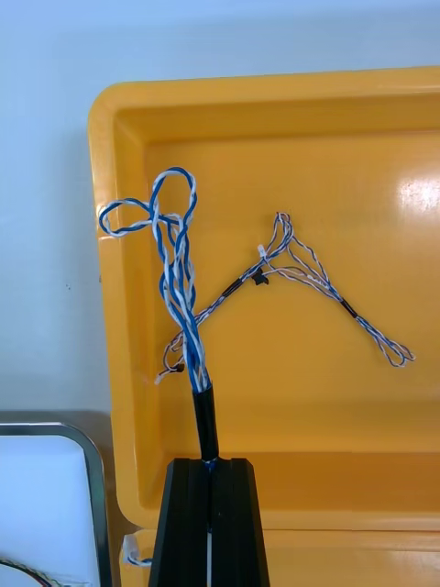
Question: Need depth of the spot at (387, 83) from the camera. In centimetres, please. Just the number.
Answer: 21.4

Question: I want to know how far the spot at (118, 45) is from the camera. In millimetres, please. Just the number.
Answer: 279

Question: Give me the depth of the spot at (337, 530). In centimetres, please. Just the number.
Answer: 25.9

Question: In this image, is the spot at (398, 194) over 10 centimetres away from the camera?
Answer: yes

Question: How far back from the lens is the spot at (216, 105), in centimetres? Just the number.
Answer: 22.4

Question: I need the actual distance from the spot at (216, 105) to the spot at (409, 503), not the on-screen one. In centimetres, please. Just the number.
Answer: 30.8

